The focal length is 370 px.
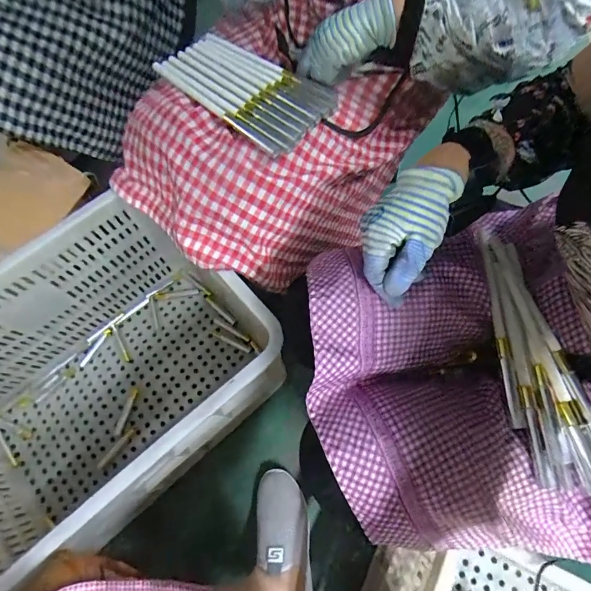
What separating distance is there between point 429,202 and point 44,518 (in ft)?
2.625

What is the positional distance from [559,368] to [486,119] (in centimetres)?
24.7

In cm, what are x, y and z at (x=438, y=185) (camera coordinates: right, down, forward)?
(13.1, -10.1, 33.6)

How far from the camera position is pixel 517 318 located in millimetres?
374

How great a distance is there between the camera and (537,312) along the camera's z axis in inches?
14.47

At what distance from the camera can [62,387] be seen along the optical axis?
73.6cm

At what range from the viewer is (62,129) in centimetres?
62.8

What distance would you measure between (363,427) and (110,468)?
56.4 cm

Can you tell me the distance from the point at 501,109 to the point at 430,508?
375mm

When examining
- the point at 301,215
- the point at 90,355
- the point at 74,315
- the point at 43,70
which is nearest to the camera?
the point at 301,215

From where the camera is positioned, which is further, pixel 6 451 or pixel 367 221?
pixel 6 451

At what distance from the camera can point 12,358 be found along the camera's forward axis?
650mm

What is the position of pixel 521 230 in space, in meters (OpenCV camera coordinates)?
(0.261, -0.076, 0.426)

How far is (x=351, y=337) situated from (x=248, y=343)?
17.03 inches

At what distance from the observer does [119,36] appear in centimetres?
64.9

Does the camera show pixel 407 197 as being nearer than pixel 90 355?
Yes

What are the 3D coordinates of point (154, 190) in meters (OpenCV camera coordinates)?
(-0.205, -0.152, 0.535)

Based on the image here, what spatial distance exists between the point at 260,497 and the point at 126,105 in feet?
2.548

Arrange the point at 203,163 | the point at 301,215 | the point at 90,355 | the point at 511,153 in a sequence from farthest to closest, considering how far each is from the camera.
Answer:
1. the point at 90,355
2. the point at 301,215
3. the point at 203,163
4. the point at 511,153

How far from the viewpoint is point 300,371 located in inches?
25.79

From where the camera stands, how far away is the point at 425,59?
46.7cm

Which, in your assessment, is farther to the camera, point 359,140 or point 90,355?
point 90,355

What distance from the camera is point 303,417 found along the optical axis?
26.54 inches
